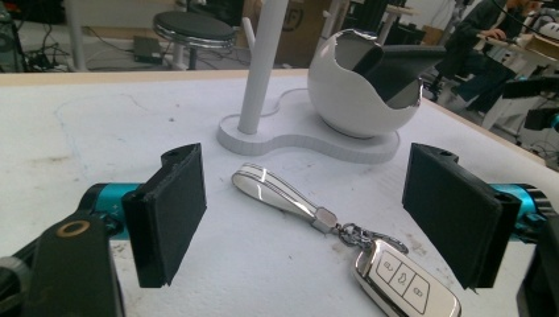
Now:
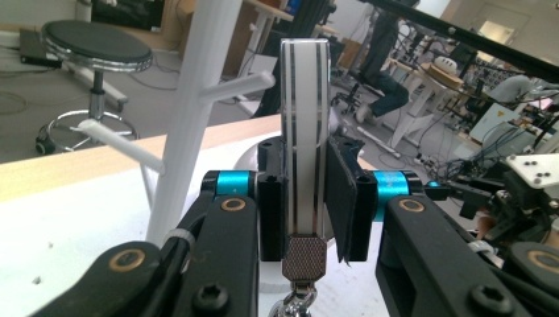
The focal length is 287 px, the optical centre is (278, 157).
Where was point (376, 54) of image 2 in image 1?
[464, 32]
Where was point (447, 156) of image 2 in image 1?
[557, 145]
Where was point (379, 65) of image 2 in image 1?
[467, 45]
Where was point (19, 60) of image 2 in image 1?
[133, 59]
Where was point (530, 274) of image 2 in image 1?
on the gripper
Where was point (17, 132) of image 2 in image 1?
hidden
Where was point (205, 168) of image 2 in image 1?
[286, 86]
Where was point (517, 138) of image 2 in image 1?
out of view
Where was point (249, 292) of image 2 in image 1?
on the gripper
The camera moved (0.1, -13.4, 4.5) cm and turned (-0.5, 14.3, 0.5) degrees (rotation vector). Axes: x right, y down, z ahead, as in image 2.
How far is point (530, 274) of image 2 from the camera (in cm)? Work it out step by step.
In image 1: it moves with the camera, so can't triangulate
Depth ≈ 5.4 cm
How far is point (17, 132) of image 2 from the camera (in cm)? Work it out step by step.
In image 1: hidden, so can't triangulate
Depth ≈ 114.0 cm
